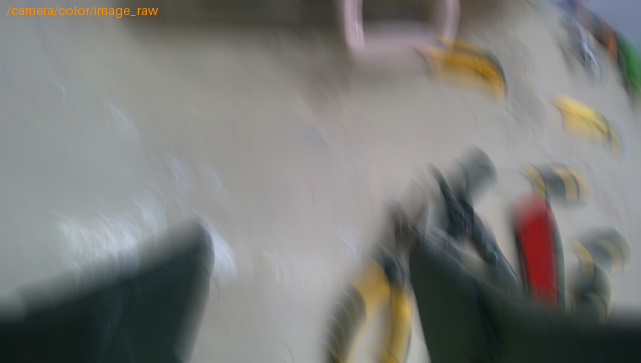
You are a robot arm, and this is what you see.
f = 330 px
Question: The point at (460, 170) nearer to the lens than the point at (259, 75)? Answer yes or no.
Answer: No

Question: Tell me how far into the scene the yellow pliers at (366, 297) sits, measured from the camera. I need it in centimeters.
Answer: 25.0

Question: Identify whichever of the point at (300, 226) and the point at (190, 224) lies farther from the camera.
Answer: point at (300, 226)

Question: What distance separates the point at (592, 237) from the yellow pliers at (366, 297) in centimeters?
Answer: 38.0

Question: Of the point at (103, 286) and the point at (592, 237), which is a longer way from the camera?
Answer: point at (592, 237)

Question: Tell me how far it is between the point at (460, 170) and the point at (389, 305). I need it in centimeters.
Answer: 17.0

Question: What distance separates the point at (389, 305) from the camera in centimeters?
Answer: 27.8

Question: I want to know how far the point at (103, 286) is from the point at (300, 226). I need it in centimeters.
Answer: 18.1

